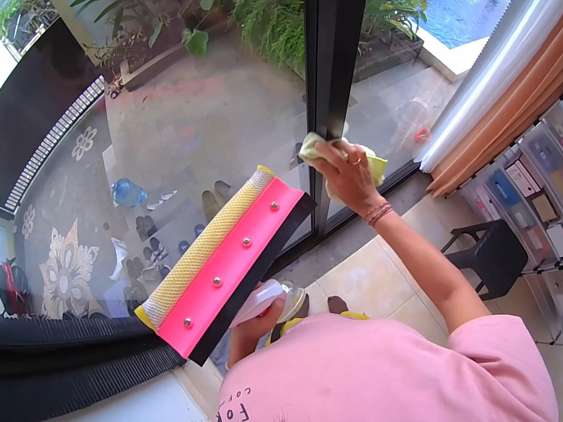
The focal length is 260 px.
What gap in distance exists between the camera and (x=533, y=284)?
97.8 centimetres

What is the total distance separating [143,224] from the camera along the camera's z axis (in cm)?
201.6

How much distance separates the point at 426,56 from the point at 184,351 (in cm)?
289.3

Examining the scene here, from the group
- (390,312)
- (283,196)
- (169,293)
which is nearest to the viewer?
(169,293)

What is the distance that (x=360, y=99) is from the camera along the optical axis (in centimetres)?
212.2

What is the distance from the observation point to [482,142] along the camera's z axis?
867 millimetres

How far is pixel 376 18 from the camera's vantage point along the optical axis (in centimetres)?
179.9

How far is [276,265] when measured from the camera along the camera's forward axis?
1.343 m

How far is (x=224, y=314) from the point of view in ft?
0.852

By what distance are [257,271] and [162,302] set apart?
114 millimetres

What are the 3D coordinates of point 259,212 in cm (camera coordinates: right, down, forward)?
(-2.7, 0.2, 32.7)

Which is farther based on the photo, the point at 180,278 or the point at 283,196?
the point at 283,196

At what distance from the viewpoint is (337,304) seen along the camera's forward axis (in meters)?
1.263

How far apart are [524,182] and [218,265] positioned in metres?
1.221

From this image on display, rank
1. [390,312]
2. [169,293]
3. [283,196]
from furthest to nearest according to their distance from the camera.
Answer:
[390,312] → [283,196] → [169,293]

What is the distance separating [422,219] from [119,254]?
8.072 ft

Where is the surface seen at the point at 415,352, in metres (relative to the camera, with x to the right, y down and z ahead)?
(0.120, 0.135, 0.195)

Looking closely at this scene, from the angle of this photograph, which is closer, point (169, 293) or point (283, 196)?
point (169, 293)

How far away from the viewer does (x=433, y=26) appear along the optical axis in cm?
221.2

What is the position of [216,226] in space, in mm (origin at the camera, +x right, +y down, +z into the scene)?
(-75, 17, 296)

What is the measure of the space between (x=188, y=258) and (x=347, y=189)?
0.934 ft

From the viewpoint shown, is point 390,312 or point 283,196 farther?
point 390,312

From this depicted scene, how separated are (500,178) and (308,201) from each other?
1.152 m
